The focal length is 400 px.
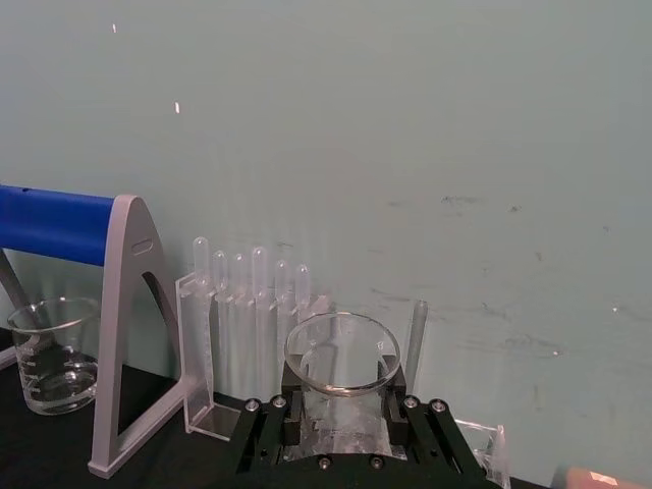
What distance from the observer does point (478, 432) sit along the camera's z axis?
1.344ft

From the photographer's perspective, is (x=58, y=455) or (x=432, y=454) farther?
(x=58, y=455)

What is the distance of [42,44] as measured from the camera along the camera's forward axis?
0.481 m

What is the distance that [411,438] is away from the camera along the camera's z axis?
13.3 cm

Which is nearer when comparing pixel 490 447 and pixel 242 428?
pixel 242 428

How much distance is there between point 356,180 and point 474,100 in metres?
0.124

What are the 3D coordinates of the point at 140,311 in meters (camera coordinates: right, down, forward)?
(-0.248, 0.090, 0.541)

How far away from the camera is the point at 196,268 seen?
0.417 metres

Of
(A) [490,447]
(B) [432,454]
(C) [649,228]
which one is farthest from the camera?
(A) [490,447]

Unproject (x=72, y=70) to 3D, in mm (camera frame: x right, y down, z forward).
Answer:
(-300, -208, 475)

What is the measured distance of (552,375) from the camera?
0.371 meters

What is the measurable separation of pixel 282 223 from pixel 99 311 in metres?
0.268

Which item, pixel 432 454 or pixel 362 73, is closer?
pixel 432 454

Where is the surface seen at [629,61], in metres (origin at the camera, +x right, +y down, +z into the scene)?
(0.223, -0.134, 0.291)

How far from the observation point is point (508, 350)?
380 millimetres

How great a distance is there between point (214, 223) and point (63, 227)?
0.496ft

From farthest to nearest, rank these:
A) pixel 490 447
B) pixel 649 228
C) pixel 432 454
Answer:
1. pixel 490 447
2. pixel 649 228
3. pixel 432 454

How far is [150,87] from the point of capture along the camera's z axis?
442 mm

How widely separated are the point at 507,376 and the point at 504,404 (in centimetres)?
3.3

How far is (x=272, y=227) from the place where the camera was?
43.5 centimetres

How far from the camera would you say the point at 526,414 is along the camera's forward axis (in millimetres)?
390

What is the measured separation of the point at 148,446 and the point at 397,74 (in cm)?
45.7

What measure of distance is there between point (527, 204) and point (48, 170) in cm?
58.0
